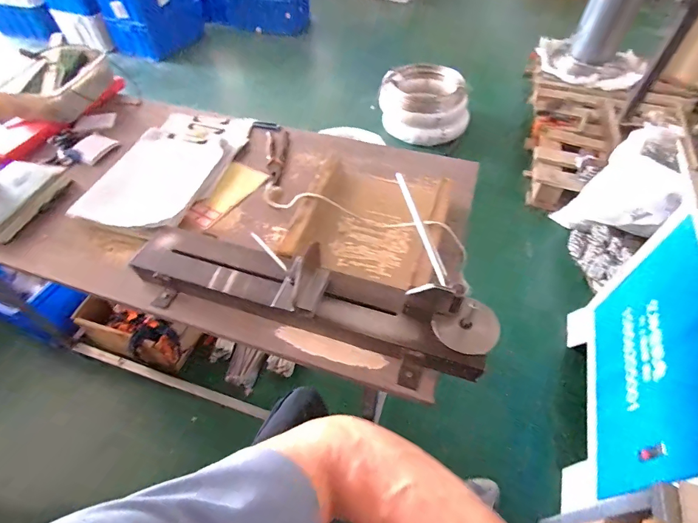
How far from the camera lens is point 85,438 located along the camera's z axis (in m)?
1.192

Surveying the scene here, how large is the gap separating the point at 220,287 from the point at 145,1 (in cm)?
219.0

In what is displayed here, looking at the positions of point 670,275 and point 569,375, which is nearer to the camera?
point 670,275

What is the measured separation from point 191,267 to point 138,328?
0.636 m

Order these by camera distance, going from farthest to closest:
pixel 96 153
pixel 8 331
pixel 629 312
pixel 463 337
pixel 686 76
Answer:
pixel 686 76 > pixel 8 331 > pixel 629 312 > pixel 96 153 > pixel 463 337

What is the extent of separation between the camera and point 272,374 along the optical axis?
1.225m

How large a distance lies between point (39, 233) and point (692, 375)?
4.383 ft

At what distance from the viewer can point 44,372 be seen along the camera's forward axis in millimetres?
1198

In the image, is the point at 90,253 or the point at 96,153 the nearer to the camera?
the point at 90,253

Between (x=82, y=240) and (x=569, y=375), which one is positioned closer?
(x=82, y=240)

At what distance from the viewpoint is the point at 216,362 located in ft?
4.043

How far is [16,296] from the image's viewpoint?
1299mm

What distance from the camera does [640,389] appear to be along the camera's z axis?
2.818ft

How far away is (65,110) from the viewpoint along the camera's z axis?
0.885m

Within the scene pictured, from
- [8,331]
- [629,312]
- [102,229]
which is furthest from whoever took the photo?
[8,331]

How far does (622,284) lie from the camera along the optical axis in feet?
3.544

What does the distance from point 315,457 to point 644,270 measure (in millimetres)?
1091

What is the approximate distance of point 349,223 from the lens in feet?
2.439

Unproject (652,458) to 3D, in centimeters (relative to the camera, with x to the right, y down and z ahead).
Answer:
(61.2, 39.8, 75.6)

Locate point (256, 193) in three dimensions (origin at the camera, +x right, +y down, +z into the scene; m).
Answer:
(-0.196, -0.144, 0.798)

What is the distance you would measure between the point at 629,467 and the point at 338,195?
85.2 cm

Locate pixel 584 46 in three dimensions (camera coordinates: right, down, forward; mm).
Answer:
(1199, -1098, 1915)

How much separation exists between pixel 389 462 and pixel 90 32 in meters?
2.686
